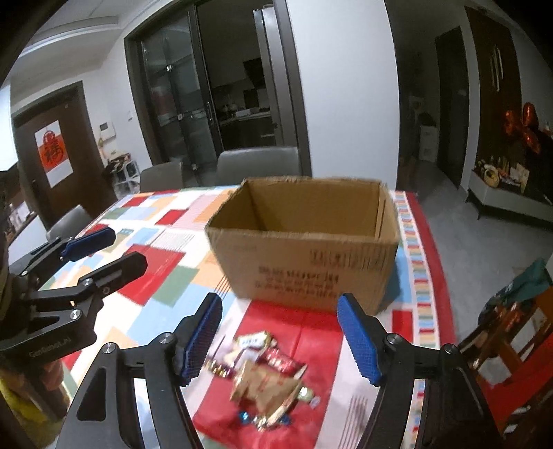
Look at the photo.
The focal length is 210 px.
Which is at a greater distance from the camera, the point at 409,78 or the point at 258,387? Answer in a sentence. The point at 409,78 is more distant.
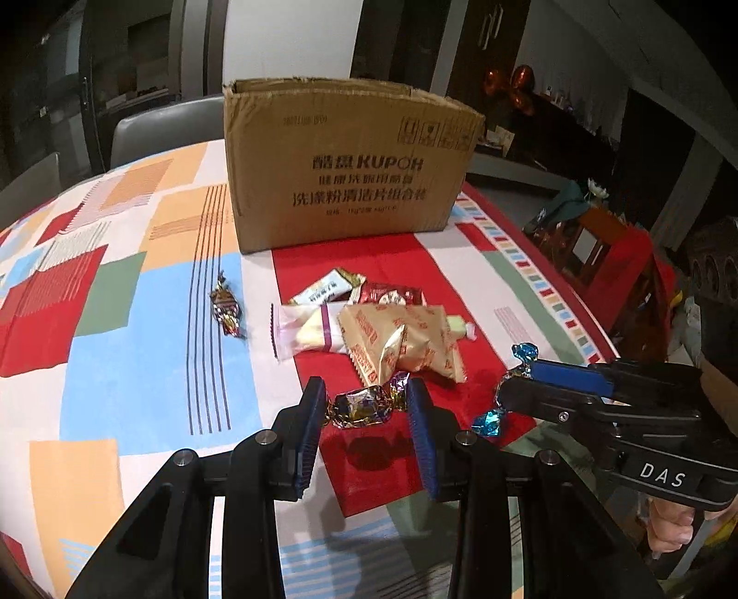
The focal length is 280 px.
Which is at a greater distance from the camera, the point at 412,481 or the point at 428,479? Answer in a sentence. The point at 412,481 is more distant.
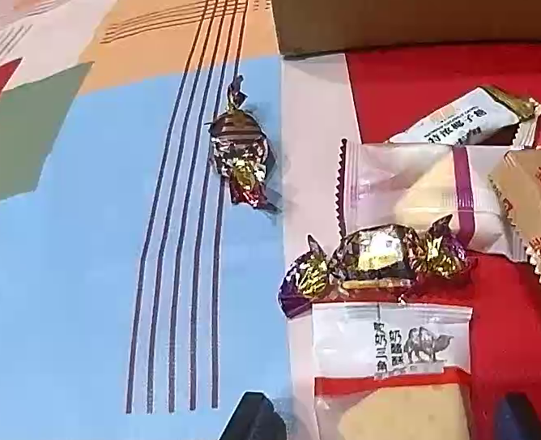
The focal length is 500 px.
Which is at a greater distance from the camera, the point at 121,108 or the point at 394,350? Answer in a sentence. The point at 121,108 is more distant.
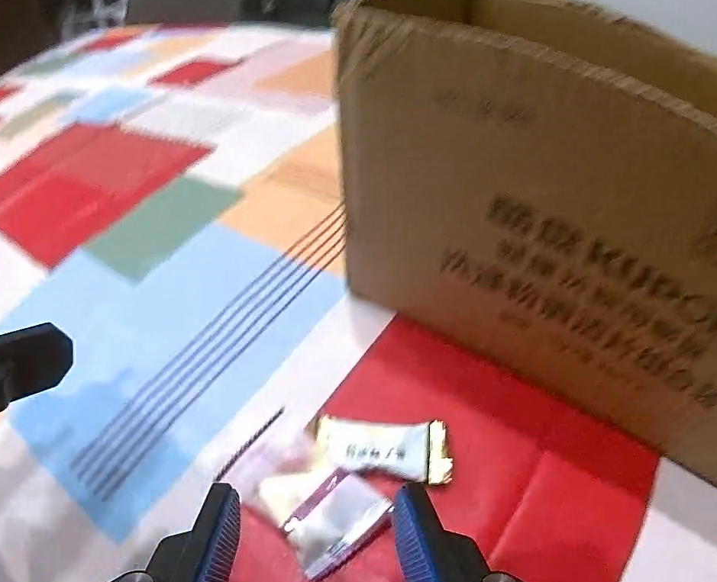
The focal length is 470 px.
Which is at a greater distance from the camera, the point at 192,49 or the point at 229,210? Answer in a sentence. The point at 192,49 is more distant.
